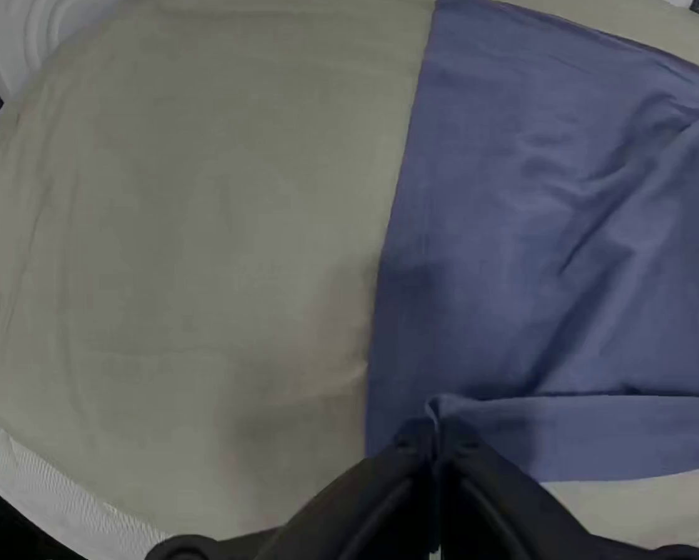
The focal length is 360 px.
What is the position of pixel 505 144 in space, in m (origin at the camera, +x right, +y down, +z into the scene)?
(0.092, -0.084, 0.191)

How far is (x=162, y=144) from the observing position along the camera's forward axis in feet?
0.754

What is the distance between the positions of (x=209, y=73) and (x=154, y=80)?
0.239 ft

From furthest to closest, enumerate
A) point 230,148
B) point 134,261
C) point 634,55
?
1. point 634,55
2. point 230,148
3. point 134,261

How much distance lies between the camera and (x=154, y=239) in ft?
0.619

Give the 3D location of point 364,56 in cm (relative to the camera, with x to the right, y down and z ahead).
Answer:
(0.3, -18.0, 25.2)

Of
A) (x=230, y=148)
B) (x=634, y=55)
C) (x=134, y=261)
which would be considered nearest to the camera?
(x=134, y=261)

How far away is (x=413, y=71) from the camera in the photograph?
0.235 m

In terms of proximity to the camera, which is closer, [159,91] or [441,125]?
[441,125]

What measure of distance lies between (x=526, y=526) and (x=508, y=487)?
0.014 meters

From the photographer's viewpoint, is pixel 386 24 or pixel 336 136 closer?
pixel 336 136

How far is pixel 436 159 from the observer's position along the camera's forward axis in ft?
0.632

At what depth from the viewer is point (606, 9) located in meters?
0.351

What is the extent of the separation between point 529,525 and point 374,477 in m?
0.038

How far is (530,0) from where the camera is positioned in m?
0.335

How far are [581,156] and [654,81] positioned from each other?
0.204m

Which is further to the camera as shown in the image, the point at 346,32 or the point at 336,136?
the point at 346,32

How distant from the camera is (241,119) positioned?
228mm

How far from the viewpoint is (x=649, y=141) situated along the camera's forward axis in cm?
18.5

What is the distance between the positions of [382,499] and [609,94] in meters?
0.320

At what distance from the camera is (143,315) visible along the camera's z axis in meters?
0.171

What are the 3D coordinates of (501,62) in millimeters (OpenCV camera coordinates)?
(114, -180, 234)

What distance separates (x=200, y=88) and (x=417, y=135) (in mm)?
194
